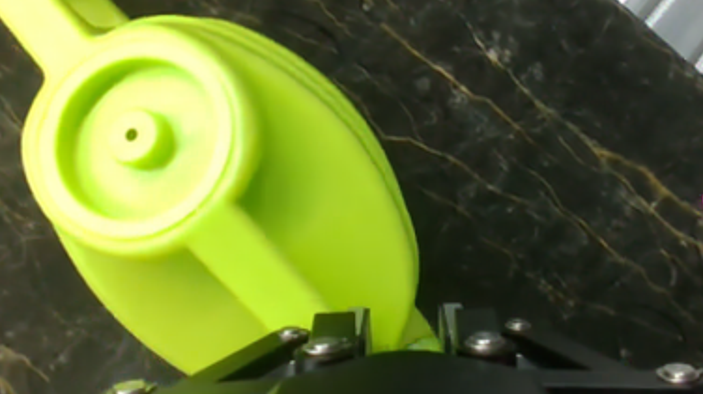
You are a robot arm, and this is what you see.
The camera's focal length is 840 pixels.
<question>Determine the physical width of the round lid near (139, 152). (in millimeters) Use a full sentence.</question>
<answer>A gripper closing on the round lid near (139, 152) needs an opening of about 78 mm.</answer>
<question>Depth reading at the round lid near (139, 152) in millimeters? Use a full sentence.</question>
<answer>Along the camera's viewing axis, the round lid near (139, 152) is 292 mm out.</answer>
